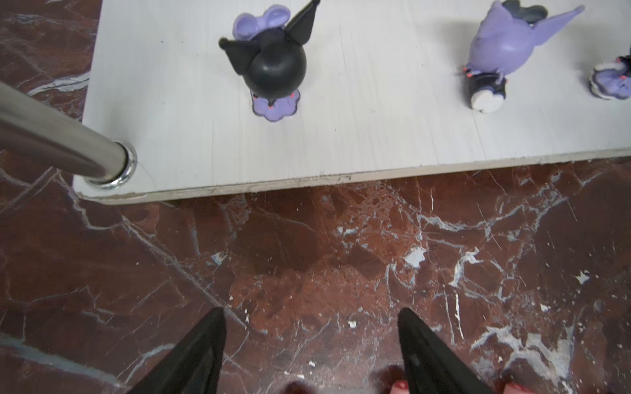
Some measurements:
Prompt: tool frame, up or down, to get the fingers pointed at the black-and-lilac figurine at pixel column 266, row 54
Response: up

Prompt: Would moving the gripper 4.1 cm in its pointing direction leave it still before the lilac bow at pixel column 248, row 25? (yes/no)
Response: Yes

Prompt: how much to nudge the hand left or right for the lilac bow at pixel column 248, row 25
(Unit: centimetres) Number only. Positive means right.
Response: -3.2

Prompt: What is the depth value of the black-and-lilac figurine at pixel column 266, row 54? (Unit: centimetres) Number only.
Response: 10.9

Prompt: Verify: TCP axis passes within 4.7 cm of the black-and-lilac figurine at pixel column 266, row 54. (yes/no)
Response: No

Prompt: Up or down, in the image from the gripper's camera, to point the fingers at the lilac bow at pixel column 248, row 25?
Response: up

